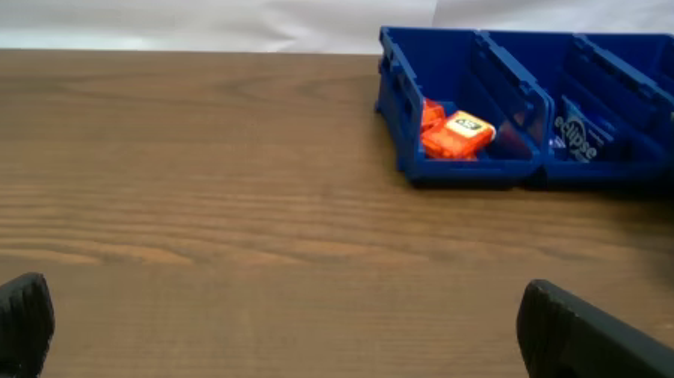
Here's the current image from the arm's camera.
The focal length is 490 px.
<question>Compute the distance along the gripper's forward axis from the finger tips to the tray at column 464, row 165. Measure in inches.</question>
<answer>10.3</answer>
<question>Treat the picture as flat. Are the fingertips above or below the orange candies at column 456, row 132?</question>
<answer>Below.</answer>
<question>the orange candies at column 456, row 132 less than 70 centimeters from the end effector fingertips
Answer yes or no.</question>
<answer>Yes.</answer>
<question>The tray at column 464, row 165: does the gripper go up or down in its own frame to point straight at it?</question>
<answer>down</answer>
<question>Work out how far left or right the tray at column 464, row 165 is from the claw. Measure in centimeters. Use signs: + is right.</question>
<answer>13.0</answer>
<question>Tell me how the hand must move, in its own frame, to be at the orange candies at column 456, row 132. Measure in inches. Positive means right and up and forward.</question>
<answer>[5.2, -4.3, 11.8]</answer>
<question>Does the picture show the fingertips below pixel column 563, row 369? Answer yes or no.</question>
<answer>No.</answer>
